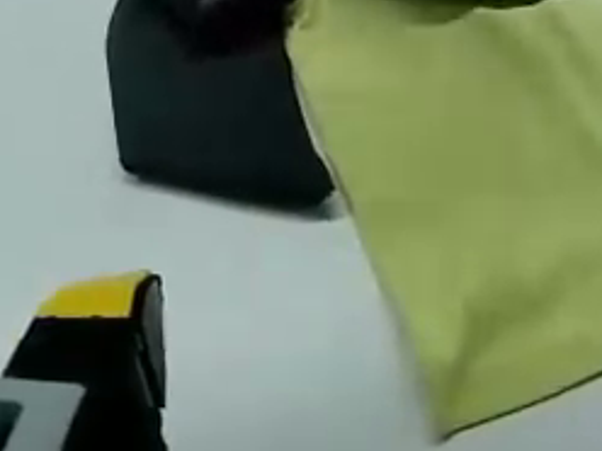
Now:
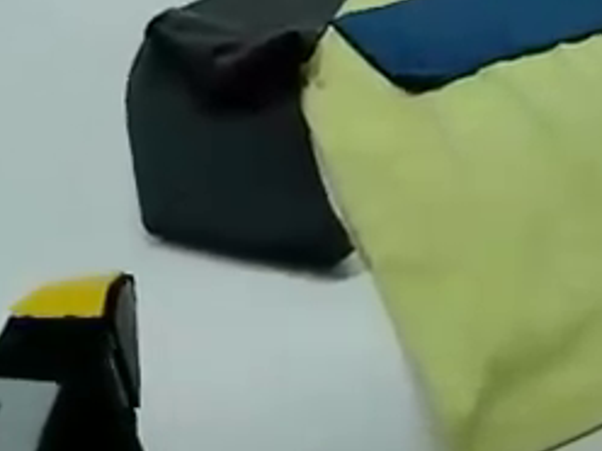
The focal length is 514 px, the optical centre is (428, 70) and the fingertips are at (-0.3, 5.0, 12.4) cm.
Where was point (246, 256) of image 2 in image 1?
[225, 194]
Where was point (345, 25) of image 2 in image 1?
out of view
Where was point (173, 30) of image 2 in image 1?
out of view
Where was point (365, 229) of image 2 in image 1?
[347, 170]
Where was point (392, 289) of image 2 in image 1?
[373, 232]
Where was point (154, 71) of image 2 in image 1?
[136, 11]
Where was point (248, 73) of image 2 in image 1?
[232, 11]
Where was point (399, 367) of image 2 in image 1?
[380, 311]
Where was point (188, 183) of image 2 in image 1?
[168, 122]
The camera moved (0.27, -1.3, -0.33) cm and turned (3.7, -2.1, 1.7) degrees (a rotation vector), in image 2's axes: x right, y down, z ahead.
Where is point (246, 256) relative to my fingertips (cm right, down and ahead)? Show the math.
Match in image 1: (225, 194)
Lens distortion: too large to triangulate
Estimated depth ≈ 21.3 cm
Right of the camera ≈ -8.3 cm
Down from the camera ≈ 8.5 cm
Offset = (right, down, depth) − fingertips = (-8.3, 8.5, 21.3) − (-0.3, 5.0, 12.4) = (-8.0, 3.5, 8.9) cm
Would closing now pinch that exact spot? no
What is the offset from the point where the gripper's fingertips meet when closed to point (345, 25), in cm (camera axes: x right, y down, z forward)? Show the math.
Match in image 1: out of view, so can't triangulate
Estimated depth ≈ 34.8 cm
Right of the camera = (x − centre x) × depth / focal length = (345 − 428) × 34.8 / 514 = -5.6 cm
Down from the camera = (y − centre y) × depth / focal length = (25 − 70) × 34.8 / 514 = -3.0 cm
Offset = (right, down, depth) − fingertips = (-5.6, -3.0, 34.8) − (-0.3, 5.0, 12.4) = (-5.3, -8.0, 22.4) cm
Would closing now pinch that exact spot? no
